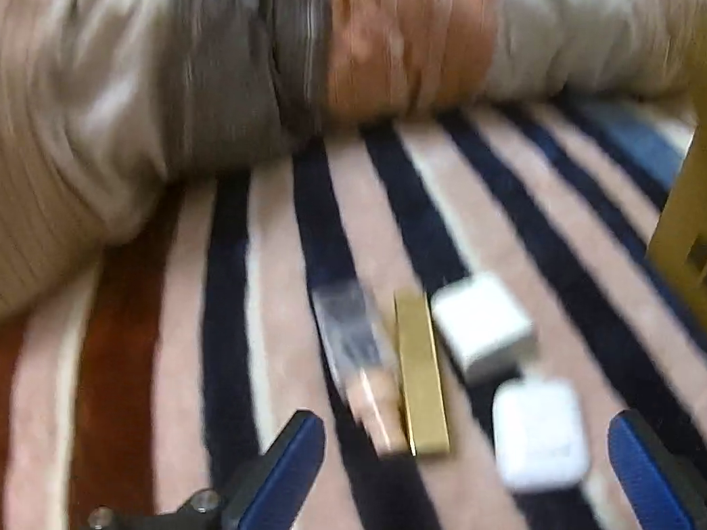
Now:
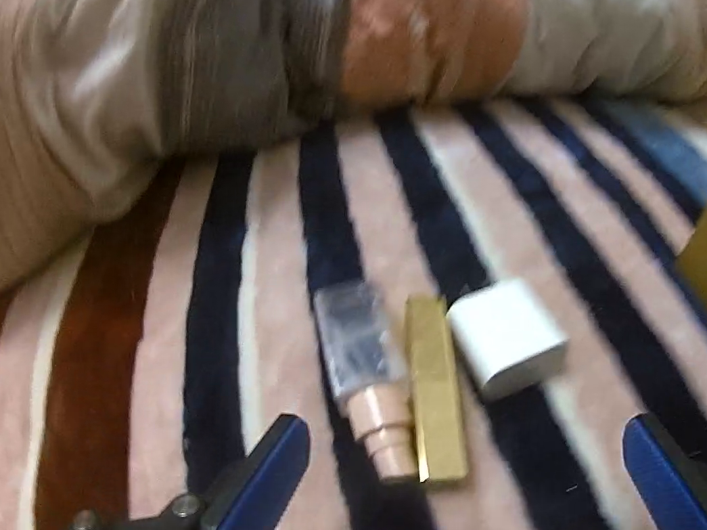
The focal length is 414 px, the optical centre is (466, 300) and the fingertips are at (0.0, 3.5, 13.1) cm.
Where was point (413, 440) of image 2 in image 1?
[403, 419]
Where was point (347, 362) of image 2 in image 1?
[344, 354]
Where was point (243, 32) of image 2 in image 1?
[235, 63]
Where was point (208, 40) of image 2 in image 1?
[204, 73]
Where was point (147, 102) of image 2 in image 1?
[152, 131]
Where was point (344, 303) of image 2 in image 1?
[340, 303]
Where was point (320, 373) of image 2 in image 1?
[321, 365]
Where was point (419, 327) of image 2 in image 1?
[405, 319]
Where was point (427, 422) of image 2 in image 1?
[414, 401]
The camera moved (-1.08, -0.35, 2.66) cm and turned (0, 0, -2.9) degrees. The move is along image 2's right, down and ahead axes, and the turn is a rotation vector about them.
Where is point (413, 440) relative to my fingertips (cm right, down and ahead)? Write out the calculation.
In image 1: (403, 419)
Lens distortion: too large to triangulate
Depth by eye: about 15.9 cm
Right of the camera: about -2.1 cm
Down from the camera: about 5.7 cm
Offset = (right, down, depth) - fingertips = (-2.1, 5.7, 15.9) - (0.0, 3.5, 13.1) = (-2.1, 2.2, 2.8) cm
Between the fingers? no
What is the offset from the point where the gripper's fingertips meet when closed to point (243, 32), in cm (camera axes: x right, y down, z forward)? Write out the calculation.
In image 1: (235, 63)
Lens distortion: too large to triangulate
Depth by eye: about 19.5 cm
Right of the camera: about -14.3 cm
Down from the camera: about -17.1 cm
Offset = (right, down, depth) - fingertips = (-14.3, -17.1, 19.5) - (0.0, 3.5, 13.1) = (-14.3, -20.6, 6.4) cm
Between the fingers? no
